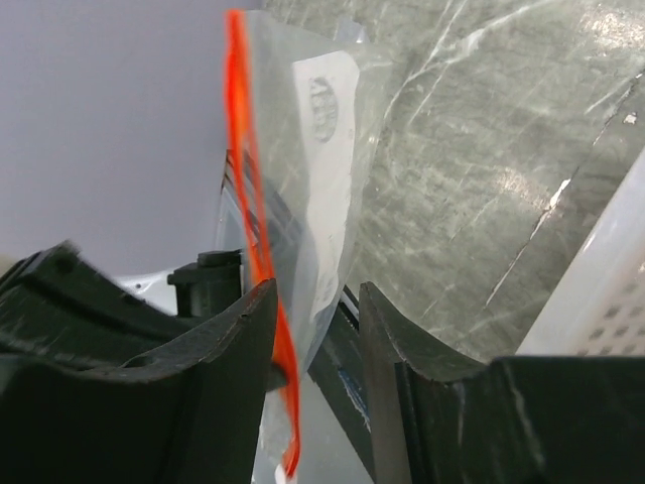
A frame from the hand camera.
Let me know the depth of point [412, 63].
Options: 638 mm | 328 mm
328 mm
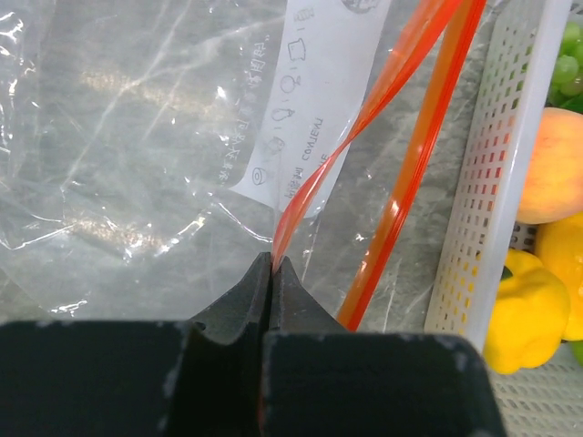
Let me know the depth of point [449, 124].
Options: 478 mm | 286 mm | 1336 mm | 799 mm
286 mm
